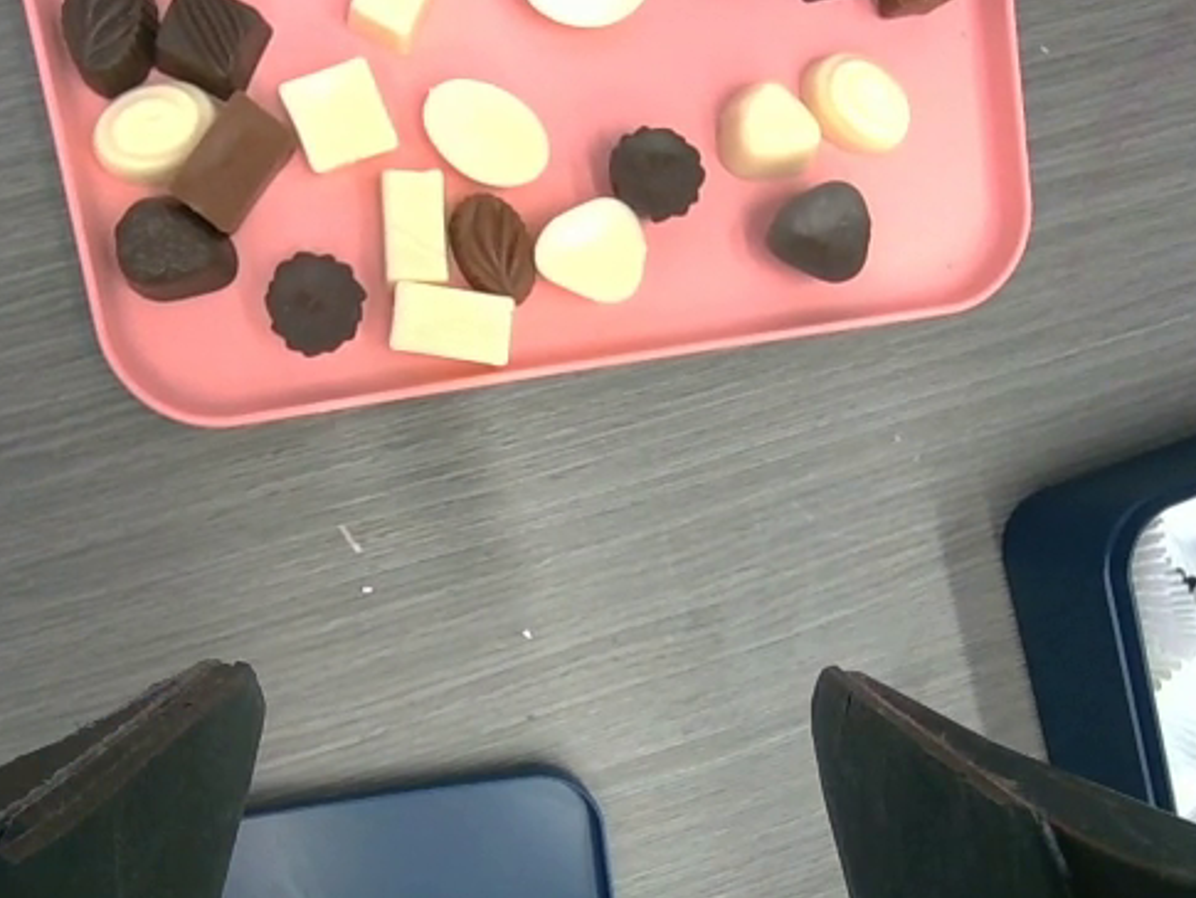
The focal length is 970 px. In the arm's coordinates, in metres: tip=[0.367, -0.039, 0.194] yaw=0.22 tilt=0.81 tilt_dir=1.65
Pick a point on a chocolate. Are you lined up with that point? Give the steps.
Chocolate: at (215, 38)
Going straight down, the gripper lands at: (457, 574)
Gap right in the picture ≈ -0.071 m
Gap up in the picture ≈ 0.158 m
Picture right, in the arm's axes = (cos(yaw), sin(yaw)) = (cos(0.22), sin(0.22)) = (0.976, 0.218)
Picture up, in the arm's axes = (-sin(yaw), cos(yaw)) = (-0.218, 0.976)
Move = gap right × picture right + gap up × picture up = -0.071 × (0.976, 0.218) + 0.158 × (-0.218, 0.976) = (-0.104, 0.139) m
Target = tip + move = (0.367, -0.039) + (-0.104, 0.139) = (0.263, 0.100) m
Distance to move = √((-0.104)² + 0.139²) = 0.174 m
Lined up (within 0.02 m)? 0.174 ≥ 0.02, so no
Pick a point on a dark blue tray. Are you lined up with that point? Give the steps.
Dark blue tray: at (1071, 539)
Going straight down, the gripper lands at: (457, 574)
Gap right in the picture ≈ 0.200 m
Gap up in the picture ≈ 0.014 m
Picture right, in the arm's axes = (cos(yaw), sin(yaw)) = (cos(0.22), sin(0.22)) = (0.976, 0.218)
Picture up, in the arm's axes = (-sin(yaw), cos(yaw)) = (-0.218, 0.976)
Move = gap right × picture right + gap up × picture up = 0.200 × (0.976, 0.218) + 0.014 × (-0.218, 0.976) = (0.192, 0.057) m
Target = tip + move = (0.367, -0.039) + (0.192, 0.057) = (0.559, 0.018) m
Distance to move = √(0.192² + 0.057²) = 0.200 m
Lined up (within 0.02 m)? 0.200 ≥ 0.02, so no
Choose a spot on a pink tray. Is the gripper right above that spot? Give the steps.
Pink tray: at (203, 361)
Going straight down, the gripper lands at: (457, 574)
Gap right in the picture ≈ -0.079 m
Gap up in the picture ≈ 0.068 m
Picture right, in the arm's axes = (cos(yaw), sin(yaw)) = (cos(0.22), sin(0.22)) = (0.976, 0.218)
Picture up, in the arm's axes = (-sin(yaw), cos(yaw)) = (-0.218, 0.976)
Move = gap right × picture right + gap up × picture up = -0.079 × (0.976, 0.218) + 0.068 × (-0.218, 0.976) = (-0.092, 0.049) m
Target = tip + move = (0.367, -0.039) + (-0.092, 0.049) = (0.275, 0.010) m
Distance to move = √((-0.092)² + 0.049²) = 0.104 m
Lined up (within 0.02 m)? 0.104 ≥ 0.02, so no
